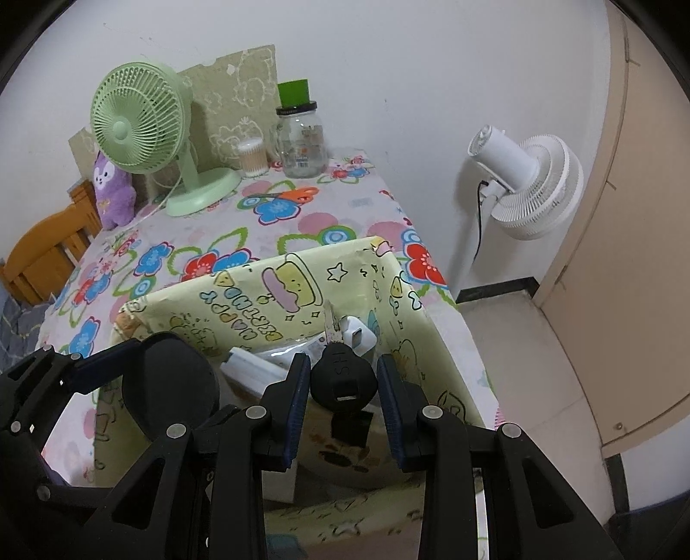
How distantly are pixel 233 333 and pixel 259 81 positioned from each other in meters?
0.53

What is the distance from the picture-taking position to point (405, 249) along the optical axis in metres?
0.30

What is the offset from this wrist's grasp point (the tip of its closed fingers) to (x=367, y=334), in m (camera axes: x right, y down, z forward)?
(0.014, -0.012, 0.032)

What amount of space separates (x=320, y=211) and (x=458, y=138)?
18.40 inches

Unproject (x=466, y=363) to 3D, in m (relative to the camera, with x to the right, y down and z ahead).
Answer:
(0.105, 0.058, 0.203)

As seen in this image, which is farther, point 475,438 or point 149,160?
point 149,160

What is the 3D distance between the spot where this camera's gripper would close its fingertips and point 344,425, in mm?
30

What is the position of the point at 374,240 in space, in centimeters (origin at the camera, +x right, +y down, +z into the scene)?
(2.0, -3.4, 16.4)

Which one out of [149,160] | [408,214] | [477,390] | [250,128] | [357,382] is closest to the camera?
[357,382]

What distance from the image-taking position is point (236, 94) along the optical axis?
1.337 ft

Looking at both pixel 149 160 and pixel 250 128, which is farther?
pixel 250 128

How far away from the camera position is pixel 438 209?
0.71 meters

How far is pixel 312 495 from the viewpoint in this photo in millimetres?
137

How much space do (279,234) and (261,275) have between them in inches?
7.71

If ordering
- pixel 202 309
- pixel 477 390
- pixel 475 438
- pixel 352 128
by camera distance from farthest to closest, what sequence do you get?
1. pixel 352 128
2. pixel 477 390
3. pixel 202 309
4. pixel 475 438

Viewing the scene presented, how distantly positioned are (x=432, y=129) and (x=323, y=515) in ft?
2.31

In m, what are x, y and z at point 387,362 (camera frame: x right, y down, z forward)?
(0.019, 0.029, 0.111)

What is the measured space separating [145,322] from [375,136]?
1.924ft

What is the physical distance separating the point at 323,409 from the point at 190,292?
11.1 cm

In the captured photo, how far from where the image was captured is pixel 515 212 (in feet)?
1.56

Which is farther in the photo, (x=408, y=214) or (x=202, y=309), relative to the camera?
(x=408, y=214)

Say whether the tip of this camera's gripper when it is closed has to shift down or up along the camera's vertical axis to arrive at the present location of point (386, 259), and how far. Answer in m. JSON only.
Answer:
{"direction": "up", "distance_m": 0.057}

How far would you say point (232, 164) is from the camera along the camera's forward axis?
52.8cm

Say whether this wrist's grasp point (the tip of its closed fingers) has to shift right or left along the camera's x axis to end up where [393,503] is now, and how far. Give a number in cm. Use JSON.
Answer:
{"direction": "right", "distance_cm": 1.9}

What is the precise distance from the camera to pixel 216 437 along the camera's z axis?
0.07 m

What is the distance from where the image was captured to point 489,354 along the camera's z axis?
3.163 feet

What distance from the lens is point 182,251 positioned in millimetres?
342
